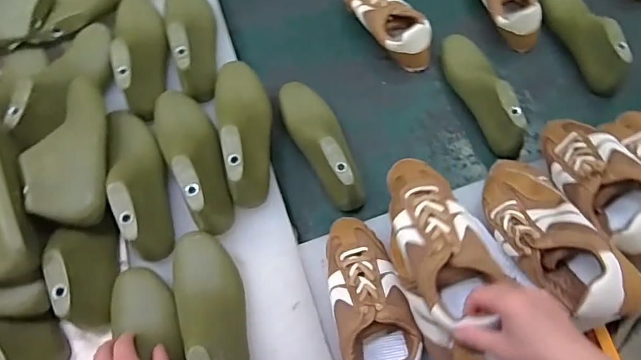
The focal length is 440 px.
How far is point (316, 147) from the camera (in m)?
0.639
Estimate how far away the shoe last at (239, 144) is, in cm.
64.8
